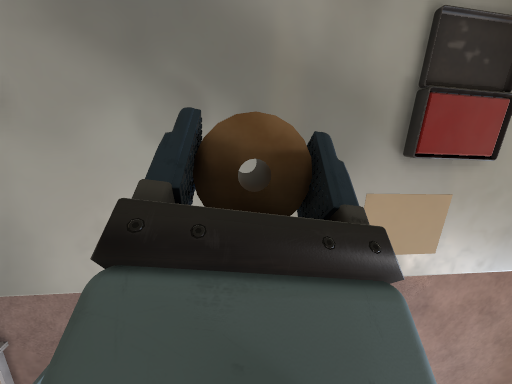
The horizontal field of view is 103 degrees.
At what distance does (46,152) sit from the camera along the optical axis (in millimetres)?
192

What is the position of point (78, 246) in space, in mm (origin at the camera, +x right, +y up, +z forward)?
(-190, -58, 219)

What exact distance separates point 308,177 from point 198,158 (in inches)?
2.34

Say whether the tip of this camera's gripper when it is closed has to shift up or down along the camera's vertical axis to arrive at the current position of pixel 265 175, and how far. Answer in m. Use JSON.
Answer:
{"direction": "down", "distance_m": 0.019}

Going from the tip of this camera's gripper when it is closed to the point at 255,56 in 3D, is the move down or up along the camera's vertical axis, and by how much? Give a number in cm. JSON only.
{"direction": "up", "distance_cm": 9.9}

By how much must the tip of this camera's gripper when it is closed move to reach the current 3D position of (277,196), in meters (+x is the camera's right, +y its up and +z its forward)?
(0.013, -0.032, -0.015)

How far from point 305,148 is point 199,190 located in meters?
0.060

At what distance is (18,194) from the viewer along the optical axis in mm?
199

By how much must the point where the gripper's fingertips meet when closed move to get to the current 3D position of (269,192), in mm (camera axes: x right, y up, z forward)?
(9, -29, -16)

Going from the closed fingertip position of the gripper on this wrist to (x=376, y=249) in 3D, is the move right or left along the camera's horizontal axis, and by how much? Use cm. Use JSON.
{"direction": "right", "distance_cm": 4.4}

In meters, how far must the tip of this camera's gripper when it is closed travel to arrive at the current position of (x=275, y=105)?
0.101

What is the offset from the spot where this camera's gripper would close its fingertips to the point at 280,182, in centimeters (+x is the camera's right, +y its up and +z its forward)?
(1.5, -2.4, -1.6)

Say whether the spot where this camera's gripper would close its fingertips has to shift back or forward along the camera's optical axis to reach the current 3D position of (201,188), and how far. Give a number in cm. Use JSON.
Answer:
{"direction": "back", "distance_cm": 2.1}

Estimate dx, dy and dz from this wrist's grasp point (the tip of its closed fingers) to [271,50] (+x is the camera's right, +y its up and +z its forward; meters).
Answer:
(0.016, 0.105, 0.066)

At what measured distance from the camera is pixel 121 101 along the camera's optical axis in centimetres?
18.9

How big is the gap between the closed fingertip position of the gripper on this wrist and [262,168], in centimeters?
1.8

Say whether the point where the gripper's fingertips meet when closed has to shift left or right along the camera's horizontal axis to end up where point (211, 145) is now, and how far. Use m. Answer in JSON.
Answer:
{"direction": "left", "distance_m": 0.021}

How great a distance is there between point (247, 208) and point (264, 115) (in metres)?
0.049

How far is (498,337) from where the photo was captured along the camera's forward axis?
175.9 centimetres

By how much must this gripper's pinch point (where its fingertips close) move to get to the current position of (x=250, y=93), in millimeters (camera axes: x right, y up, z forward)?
(-4, 68, 73)
